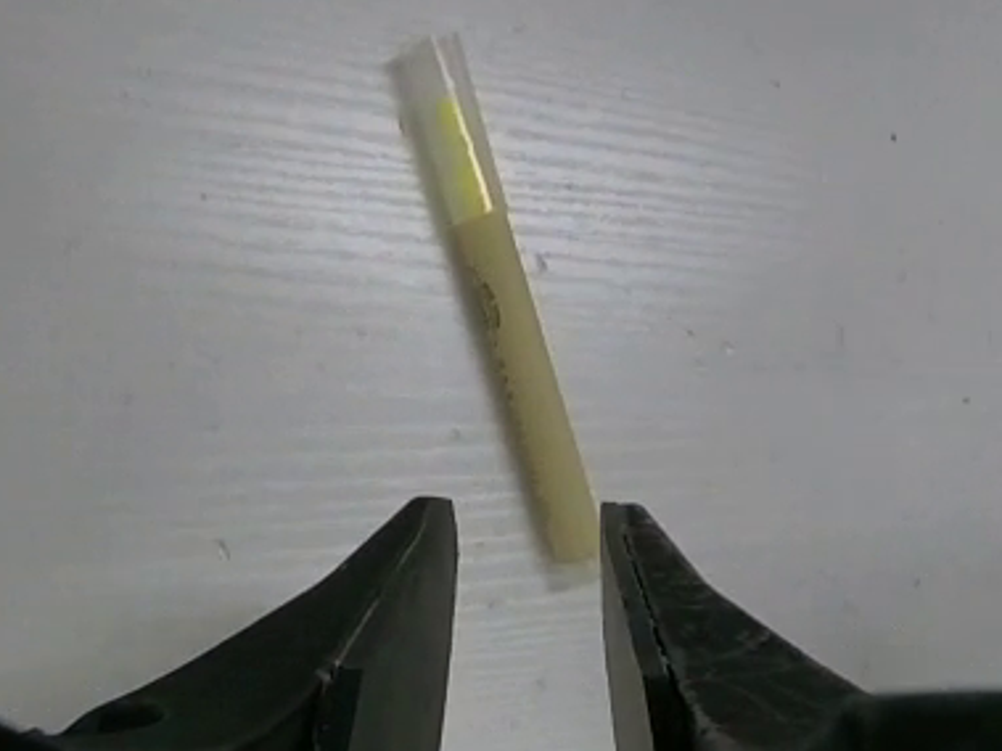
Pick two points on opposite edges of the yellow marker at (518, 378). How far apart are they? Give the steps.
True size: about 11.6 cm
Opposite edges: (421, 42), (572, 560)
Size in pixels = sqrt((572 - 421)^2 + (560 - 42)^2) = 540 px
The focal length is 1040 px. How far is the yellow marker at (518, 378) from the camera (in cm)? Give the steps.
Distance from the camera = focal length * true size / size in pixels = 1040 * 11.6 / 540 = 22.3 cm
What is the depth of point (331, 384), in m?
0.209
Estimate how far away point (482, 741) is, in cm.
21.9
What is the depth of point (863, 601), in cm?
25.9
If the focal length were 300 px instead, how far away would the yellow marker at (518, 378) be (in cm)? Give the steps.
Distance from the camera = focal length * true size / size in pixels = 300 * 11.6 / 540 = 6.4 cm
